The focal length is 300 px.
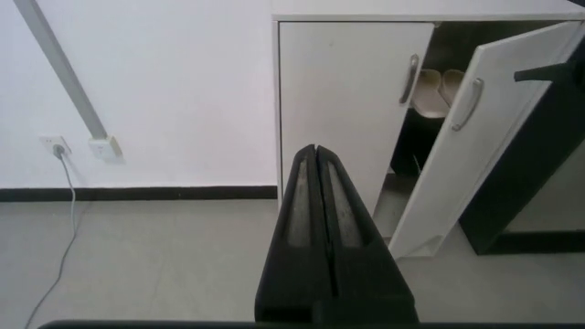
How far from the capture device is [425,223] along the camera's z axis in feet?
2.597

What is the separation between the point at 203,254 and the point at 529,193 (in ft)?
3.292

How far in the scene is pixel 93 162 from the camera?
1.056 meters

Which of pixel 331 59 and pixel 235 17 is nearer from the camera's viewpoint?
pixel 331 59

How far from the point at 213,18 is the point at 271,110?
0.298m

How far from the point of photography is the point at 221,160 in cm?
106.5

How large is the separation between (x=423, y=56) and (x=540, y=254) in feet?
3.273

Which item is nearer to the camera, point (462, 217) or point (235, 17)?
point (235, 17)

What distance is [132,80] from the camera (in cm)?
84.5

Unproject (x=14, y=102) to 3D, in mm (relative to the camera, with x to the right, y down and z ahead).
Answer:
(-825, -192, 890)

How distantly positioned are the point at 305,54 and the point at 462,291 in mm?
930

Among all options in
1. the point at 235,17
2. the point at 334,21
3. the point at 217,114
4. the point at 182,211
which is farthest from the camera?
the point at 182,211

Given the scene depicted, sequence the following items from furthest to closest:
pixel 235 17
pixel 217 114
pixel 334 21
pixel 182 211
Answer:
pixel 182 211
pixel 217 114
pixel 235 17
pixel 334 21

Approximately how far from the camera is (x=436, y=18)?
0.472 m

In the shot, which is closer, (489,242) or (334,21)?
(334,21)

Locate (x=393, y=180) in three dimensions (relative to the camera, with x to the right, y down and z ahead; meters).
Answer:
(0.373, 0.048, 1.092)

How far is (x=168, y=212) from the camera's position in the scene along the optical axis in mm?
1155

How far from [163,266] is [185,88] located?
0.595 metres

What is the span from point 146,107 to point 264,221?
0.561 metres

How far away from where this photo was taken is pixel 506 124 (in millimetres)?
600

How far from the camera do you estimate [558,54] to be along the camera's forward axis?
20.96 inches

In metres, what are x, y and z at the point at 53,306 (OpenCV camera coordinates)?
(-0.734, 0.431, 0.920)

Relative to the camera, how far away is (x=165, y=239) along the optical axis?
107.6cm
